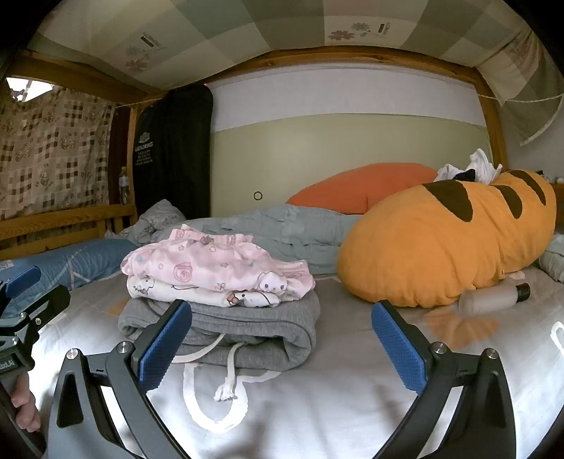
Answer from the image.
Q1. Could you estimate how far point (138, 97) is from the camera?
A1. ~83.2 cm.

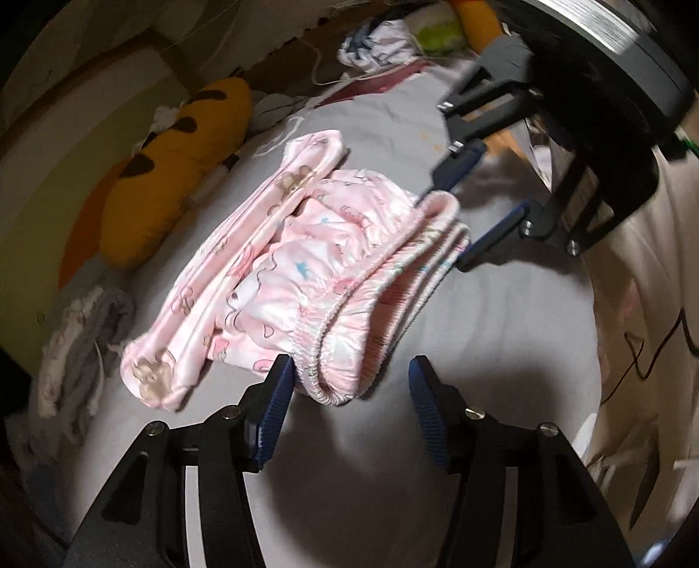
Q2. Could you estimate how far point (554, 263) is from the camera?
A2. ~11.2 cm.

